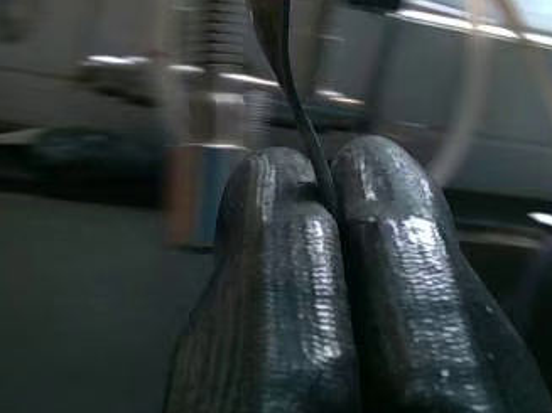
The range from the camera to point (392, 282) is 6.7 cm.
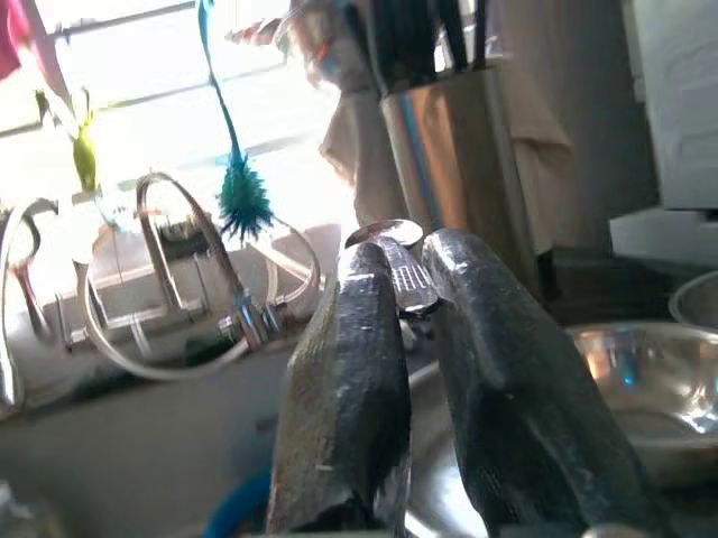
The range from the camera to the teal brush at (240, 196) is 44.9 cm.
